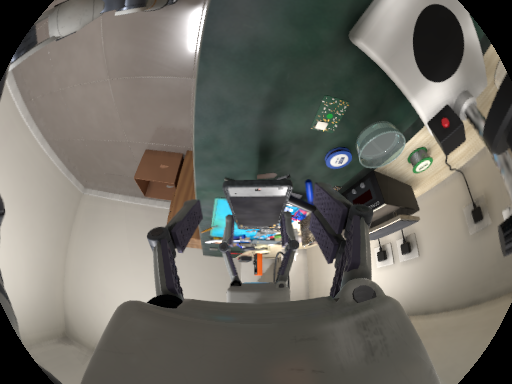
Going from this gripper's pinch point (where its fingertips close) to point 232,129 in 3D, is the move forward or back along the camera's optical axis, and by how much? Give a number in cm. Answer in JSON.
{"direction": "forward", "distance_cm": 6.7}

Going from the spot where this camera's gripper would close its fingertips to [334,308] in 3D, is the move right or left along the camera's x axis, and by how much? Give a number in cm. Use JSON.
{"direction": "right", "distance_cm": 2.0}

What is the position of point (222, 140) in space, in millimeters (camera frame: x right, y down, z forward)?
(-44, -68, 213)

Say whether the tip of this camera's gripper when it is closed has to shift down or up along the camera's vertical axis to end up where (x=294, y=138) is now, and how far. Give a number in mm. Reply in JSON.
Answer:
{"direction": "up", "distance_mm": 88}

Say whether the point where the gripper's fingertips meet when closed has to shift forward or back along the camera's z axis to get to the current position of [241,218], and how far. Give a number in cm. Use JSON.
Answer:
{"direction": "forward", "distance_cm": 12.6}

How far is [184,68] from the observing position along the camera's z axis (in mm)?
677

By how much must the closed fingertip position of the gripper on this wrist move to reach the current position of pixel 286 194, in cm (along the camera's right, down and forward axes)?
(3.4, -1.5, 5.8)

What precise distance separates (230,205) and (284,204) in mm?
68

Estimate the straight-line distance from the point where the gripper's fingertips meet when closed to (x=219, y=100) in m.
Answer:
0.125

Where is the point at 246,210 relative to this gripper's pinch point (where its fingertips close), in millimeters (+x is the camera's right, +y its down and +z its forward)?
(-14, 8, 97)

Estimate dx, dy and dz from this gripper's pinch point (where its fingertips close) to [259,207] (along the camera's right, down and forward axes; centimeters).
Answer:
(0.4, 0.3, 8.8)

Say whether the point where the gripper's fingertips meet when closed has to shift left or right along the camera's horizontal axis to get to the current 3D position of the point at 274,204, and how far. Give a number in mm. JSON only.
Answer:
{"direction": "right", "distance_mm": 23}

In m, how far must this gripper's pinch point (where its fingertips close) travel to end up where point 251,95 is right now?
0.121

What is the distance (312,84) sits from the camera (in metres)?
0.140

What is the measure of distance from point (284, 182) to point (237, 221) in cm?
12.9

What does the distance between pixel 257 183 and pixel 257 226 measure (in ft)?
0.474

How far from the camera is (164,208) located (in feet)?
6.871

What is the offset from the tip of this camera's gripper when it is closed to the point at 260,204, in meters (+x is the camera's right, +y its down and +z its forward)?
(0.005, -0.002, 0.080)

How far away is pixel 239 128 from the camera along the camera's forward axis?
0.642ft
